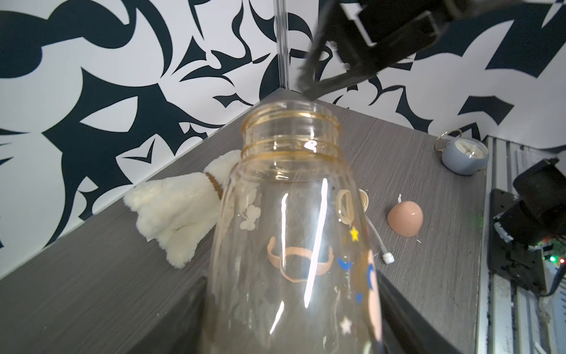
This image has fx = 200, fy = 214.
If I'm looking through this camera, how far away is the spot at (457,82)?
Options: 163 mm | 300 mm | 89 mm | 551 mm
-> 551 mm
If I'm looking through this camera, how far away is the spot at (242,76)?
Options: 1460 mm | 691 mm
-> 691 mm
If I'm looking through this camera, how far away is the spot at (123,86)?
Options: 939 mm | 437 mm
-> 437 mm
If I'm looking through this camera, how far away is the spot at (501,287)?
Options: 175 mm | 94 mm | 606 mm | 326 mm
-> 326 mm
